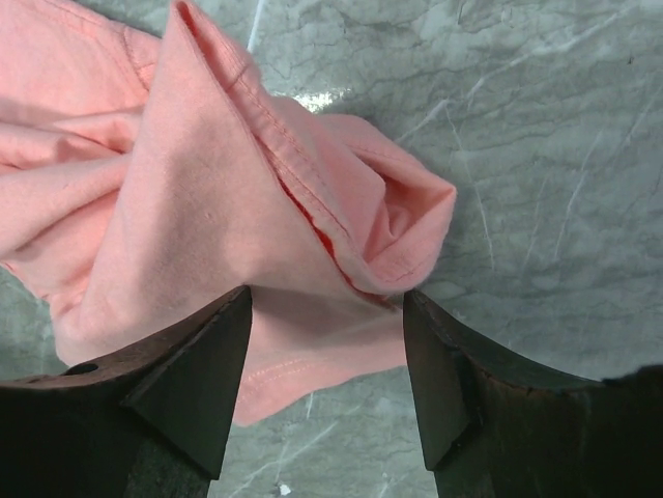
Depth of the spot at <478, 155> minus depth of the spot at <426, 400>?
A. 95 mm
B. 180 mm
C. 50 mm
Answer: C
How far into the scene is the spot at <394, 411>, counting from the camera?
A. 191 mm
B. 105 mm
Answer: A
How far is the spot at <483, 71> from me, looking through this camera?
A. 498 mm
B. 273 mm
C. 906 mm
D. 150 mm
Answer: D
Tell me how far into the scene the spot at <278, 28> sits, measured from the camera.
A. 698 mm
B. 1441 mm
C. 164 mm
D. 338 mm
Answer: C
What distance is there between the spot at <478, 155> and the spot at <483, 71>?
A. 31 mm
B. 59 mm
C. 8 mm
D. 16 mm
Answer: A
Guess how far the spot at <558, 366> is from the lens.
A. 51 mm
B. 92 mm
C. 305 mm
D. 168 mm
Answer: D
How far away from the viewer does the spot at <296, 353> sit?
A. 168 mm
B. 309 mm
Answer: A
